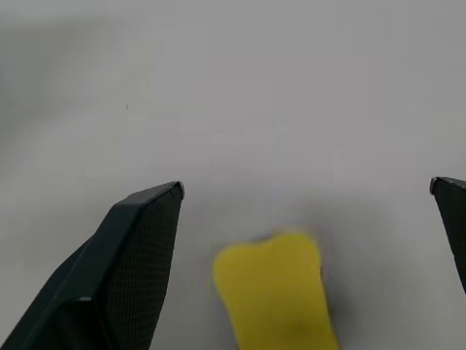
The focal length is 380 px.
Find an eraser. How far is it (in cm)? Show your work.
Location: (282, 312)
Endpoints: (235, 335), (327, 310)
Size in pixels = √((327 − 235)² + (335 − 310)²) = 95 px
Actual size ≈ 3.1 cm
Distance from the camera = focal length × actual size / size in pixels = 380 × 3.1 / 95 = 12.4 cm
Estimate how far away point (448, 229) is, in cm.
9.7
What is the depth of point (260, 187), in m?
0.165
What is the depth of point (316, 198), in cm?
16.1
